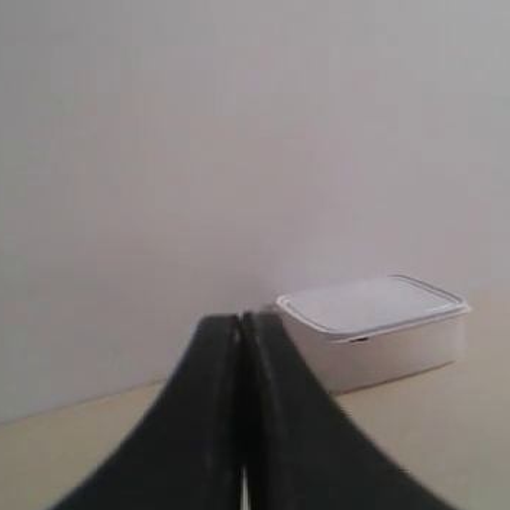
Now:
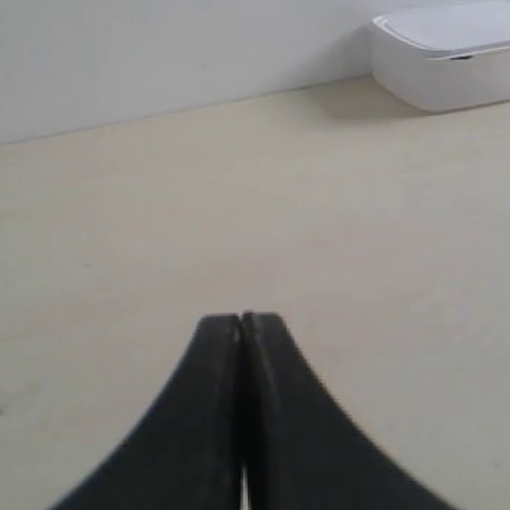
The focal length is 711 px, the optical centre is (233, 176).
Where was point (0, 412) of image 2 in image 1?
out of view
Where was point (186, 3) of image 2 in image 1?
[102, 293]
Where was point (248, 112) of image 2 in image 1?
hidden
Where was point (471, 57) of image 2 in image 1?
[368, 338]
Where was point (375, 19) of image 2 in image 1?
[278, 299]
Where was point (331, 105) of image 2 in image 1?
hidden
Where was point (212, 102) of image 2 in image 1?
[125, 386]
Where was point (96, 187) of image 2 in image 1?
[3, 496]
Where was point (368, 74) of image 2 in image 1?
hidden
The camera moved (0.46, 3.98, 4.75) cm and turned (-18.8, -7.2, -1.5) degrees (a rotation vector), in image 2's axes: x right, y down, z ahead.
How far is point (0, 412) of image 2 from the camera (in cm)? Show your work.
Match in image 1: out of view, so can't triangulate
Depth ≈ 37.8 cm
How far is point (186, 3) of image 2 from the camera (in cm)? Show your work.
Match in image 1: (102, 293)
Lens distortion: small
With the camera's turn undone = (102, 293) rotated by (18.8, 7.2, 1.5) degrees = (194, 55)
Disparity in y = 55 − 3 = 52 px
Pixels from centre = 55 − 176 = -121 px
Depth = (focal length × move down − pixels from centre × move ahead) / disparity = (711 × 3.98 − (-121) × 4.75) / 52 = (2829.78 − (-574.75)) / 52 = 3404.53 / 52 = 65.5 cm
